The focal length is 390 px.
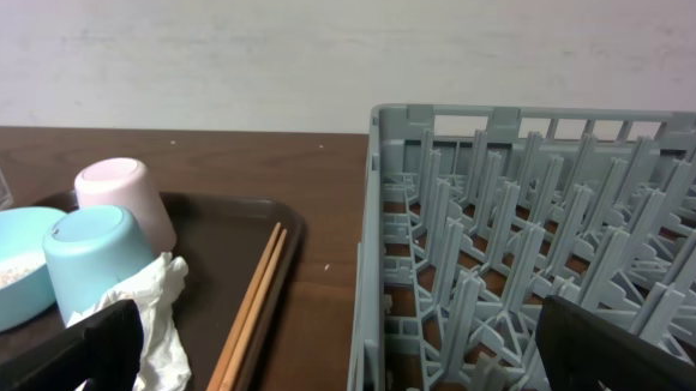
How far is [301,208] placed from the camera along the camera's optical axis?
0.433 m

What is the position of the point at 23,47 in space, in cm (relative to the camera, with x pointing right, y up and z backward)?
(-48.7, 22.2, -56.4)

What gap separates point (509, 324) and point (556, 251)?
8.8 centimetres

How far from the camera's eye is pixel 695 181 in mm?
405

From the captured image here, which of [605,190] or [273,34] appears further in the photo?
[273,34]

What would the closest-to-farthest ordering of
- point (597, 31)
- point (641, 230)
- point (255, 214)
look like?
point (641, 230)
point (255, 214)
point (597, 31)

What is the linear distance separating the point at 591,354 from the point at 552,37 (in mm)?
556

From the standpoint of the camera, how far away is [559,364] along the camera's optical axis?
0.286ft

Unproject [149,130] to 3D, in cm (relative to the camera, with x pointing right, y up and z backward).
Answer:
(-32.1, 10.6, -61.8)

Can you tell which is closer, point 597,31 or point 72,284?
point 72,284

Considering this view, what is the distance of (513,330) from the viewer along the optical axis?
0.274 meters

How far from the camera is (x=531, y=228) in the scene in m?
0.255

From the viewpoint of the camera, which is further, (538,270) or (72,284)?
(538,270)

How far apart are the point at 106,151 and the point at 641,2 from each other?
2.462 feet

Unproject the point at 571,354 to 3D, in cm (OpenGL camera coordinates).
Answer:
(4.7, -3.3, -8.2)

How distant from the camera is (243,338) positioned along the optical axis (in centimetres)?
27.2

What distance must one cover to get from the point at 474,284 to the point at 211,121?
51.6cm

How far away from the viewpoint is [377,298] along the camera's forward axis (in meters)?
0.188

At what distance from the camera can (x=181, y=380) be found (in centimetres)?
24.4

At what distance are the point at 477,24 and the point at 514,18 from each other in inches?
1.88

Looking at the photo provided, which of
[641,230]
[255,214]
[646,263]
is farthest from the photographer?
[255,214]

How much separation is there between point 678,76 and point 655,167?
0.826 ft

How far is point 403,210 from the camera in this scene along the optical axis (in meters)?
0.413
